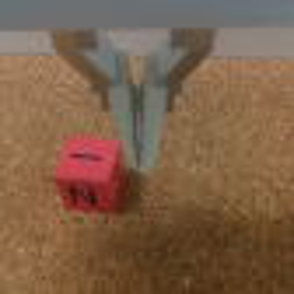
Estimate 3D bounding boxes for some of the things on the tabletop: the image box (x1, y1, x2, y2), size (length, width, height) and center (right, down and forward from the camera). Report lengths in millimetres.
1. red cube: [52, 136, 126, 214]; [35, 35, 38]; [-35, 19, 240] mm

